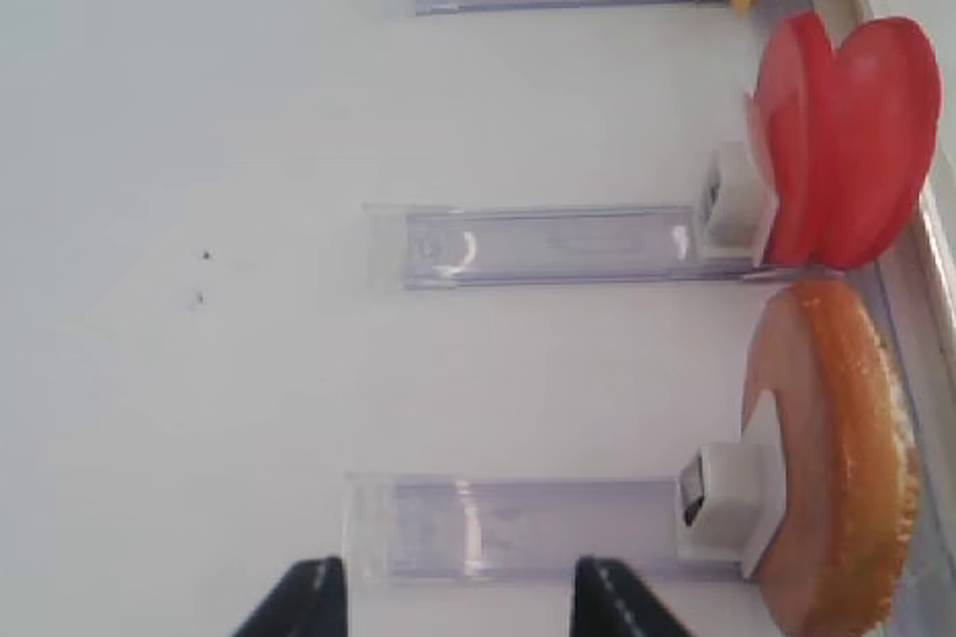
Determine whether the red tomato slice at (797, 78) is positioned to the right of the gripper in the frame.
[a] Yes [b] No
a

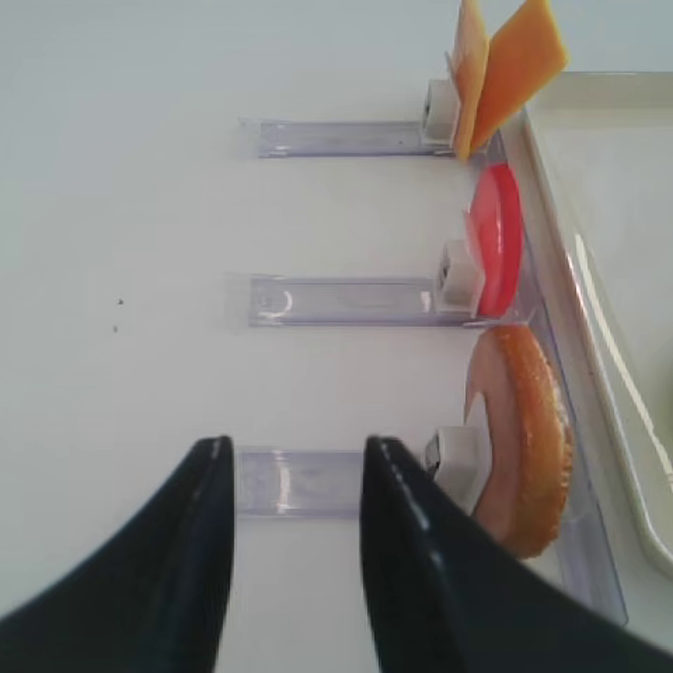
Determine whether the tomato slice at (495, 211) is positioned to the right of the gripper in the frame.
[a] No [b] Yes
b

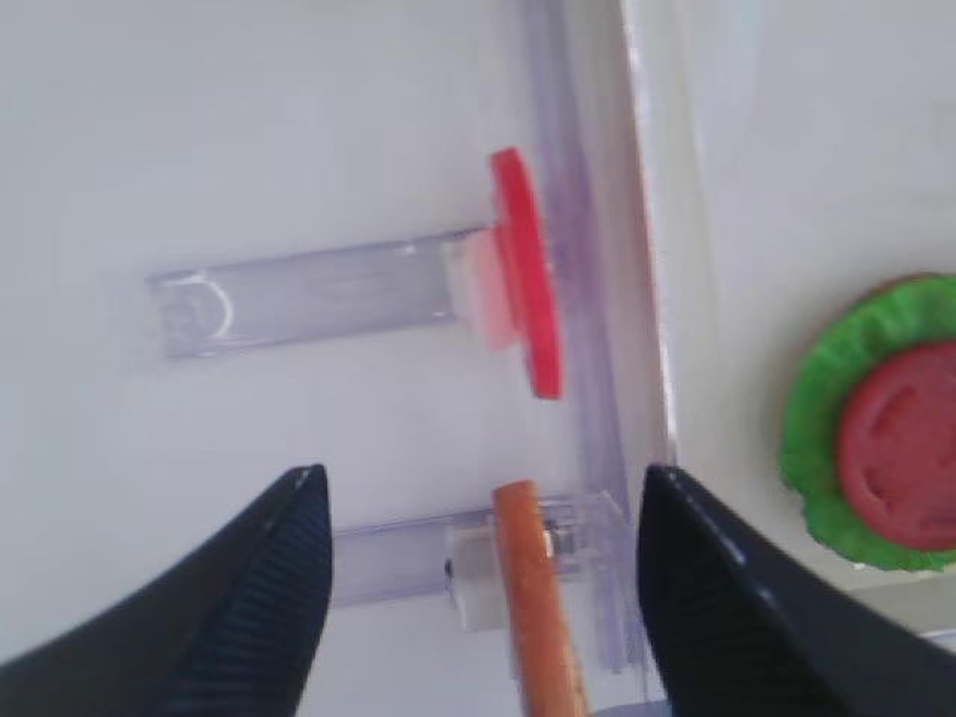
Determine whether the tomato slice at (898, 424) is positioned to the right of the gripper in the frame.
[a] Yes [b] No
a

